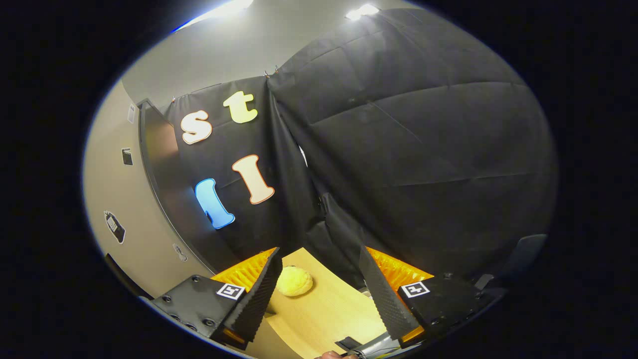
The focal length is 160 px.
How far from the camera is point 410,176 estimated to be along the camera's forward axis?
1.778 feet

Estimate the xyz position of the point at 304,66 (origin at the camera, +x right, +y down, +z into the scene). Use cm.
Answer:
(-8.9, -72.2, 64.1)

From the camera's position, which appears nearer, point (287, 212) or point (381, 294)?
point (381, 294)

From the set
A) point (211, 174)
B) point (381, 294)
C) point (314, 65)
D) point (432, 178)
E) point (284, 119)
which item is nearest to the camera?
point (381, 294)

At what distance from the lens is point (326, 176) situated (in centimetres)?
85.0

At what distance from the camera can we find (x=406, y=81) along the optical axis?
0.396 metres

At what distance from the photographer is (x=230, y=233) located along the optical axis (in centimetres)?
76.1

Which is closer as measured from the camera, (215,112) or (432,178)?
(432,178)

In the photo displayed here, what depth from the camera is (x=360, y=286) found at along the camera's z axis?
0.973 m

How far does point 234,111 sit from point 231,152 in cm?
31.8

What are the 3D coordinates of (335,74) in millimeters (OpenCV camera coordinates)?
(65, -559, 559)

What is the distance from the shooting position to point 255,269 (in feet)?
0.325

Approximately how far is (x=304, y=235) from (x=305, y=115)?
2.738ft

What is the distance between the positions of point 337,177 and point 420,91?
0.591 m

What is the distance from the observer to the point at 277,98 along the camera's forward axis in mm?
875

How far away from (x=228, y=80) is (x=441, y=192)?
1495mm

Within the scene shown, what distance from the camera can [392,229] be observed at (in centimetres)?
68.6

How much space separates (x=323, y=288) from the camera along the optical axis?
1.721ft

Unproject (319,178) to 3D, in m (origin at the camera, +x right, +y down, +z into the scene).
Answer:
(-0.008, -0.030, 0.917)

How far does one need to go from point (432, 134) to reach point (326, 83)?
0.531 metres

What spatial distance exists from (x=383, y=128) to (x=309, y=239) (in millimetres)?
869

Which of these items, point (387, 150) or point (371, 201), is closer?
point (387, 150)

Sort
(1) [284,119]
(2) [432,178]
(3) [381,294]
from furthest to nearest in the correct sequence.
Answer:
(1) [284,119] → (2) [432,178] → (3) [381,294]
